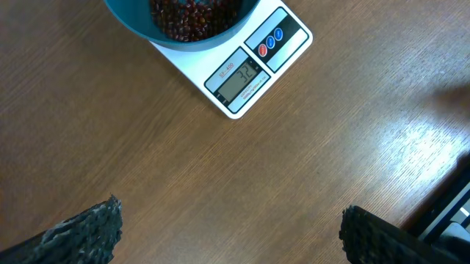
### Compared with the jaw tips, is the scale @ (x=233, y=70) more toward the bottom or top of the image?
top

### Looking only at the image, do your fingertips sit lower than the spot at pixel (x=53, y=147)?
yes

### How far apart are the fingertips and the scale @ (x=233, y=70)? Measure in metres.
0.234

